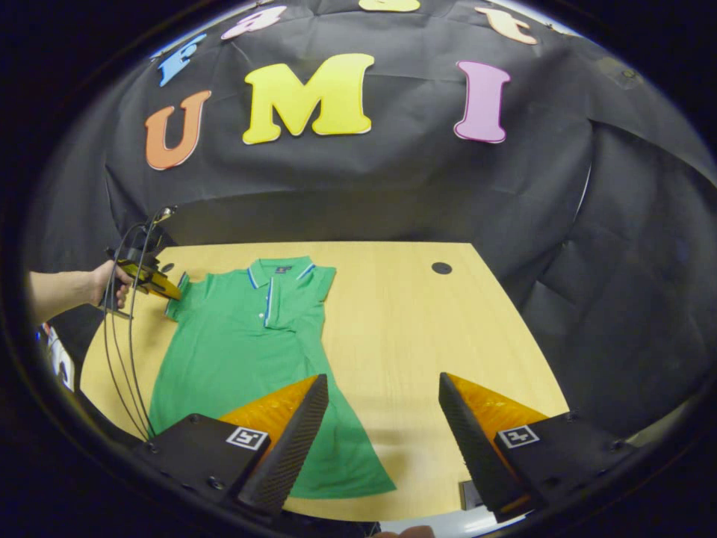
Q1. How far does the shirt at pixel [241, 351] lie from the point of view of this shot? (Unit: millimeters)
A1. Its depth is about 365 millimeters.

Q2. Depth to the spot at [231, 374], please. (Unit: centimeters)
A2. That's 32.1 centimeters.

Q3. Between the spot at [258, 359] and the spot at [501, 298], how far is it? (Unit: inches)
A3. About 20.7 inches, straight-line.

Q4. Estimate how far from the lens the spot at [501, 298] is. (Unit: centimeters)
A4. Roughly 48.3 centimeters from the viewpoint.

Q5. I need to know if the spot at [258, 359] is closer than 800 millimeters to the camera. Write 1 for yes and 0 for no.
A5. 1

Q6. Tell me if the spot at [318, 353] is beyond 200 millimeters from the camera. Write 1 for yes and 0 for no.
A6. 1

